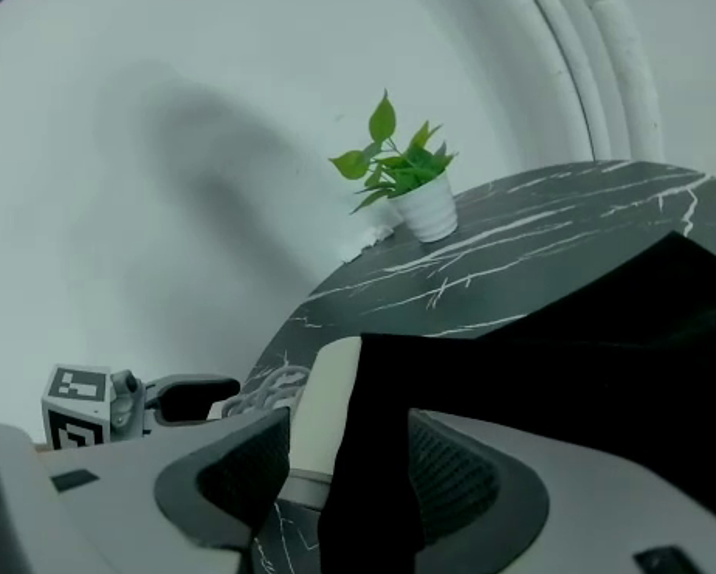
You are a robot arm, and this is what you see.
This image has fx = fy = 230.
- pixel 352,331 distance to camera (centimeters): 31.4
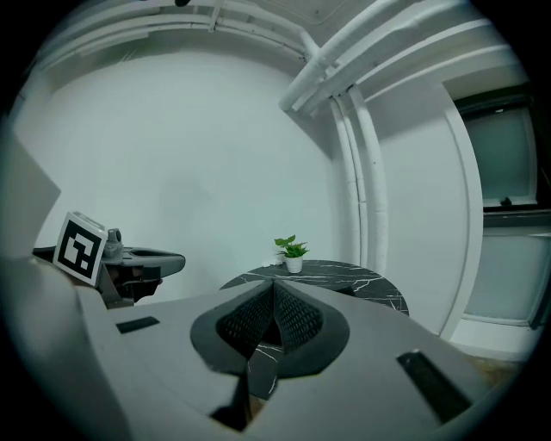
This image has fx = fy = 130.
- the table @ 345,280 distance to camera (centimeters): 53.7
